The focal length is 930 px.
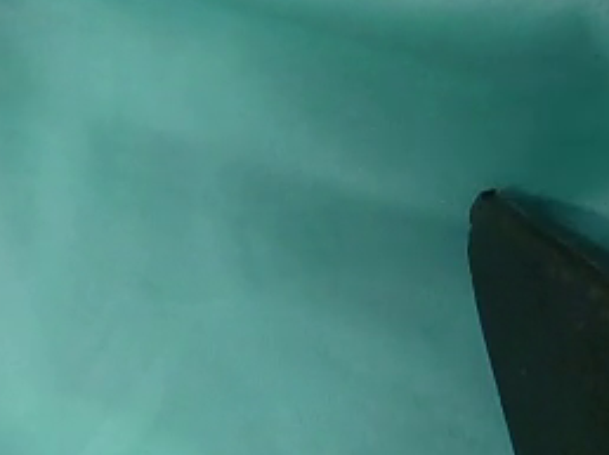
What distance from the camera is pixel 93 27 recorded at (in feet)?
0.612

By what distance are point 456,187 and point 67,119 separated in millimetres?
91

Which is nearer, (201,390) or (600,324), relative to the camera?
(600,324)

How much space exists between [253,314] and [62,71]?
0.067 m

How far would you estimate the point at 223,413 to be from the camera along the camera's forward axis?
0.191 m

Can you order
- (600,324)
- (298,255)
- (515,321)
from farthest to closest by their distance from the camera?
1. (298,255)
2. (515,321)
3. (600,324)

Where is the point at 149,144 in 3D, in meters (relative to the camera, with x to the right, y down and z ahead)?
(-0.032, -0.017, 0.189)

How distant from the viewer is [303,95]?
0.165 metres

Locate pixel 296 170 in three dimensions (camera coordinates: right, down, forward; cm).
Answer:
(-0.2, -1.1, 17.1)

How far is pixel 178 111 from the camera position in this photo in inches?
7.18

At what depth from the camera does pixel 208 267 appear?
18.8cm

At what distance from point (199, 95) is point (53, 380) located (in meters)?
0.082

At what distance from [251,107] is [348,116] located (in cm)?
2.1

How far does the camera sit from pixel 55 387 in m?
0.217

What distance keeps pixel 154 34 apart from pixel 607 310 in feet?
0.353

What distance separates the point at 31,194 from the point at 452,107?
0.109m

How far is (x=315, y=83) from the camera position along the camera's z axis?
162 millimetres

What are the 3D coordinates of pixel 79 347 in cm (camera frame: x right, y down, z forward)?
(-5.1, 2.7, 21.1)

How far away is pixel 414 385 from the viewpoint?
6.70 inches

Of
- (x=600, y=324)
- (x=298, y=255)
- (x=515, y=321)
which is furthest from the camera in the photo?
(x=298, y=255)

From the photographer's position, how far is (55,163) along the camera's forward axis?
0.205 meters

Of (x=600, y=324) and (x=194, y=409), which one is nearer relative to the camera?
(x=600, y=324)
